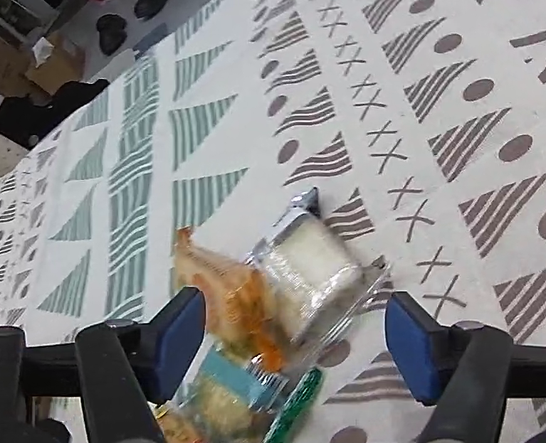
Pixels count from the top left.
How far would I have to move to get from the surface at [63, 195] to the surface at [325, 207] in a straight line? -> 36.1 cm
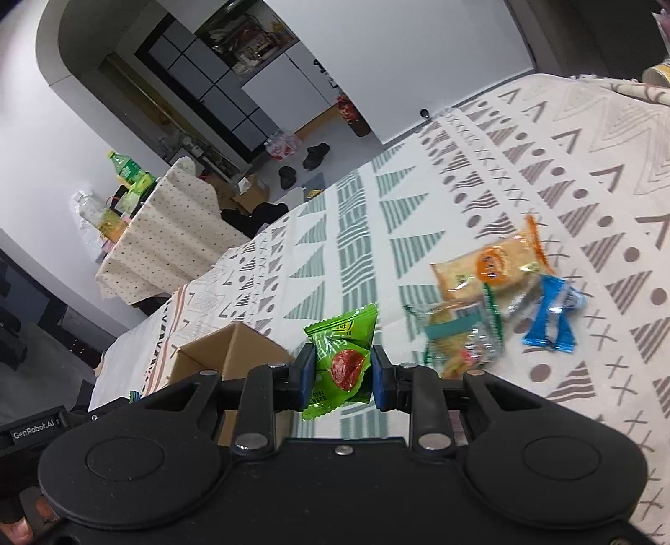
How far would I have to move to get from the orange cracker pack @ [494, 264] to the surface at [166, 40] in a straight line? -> 355.4 cm
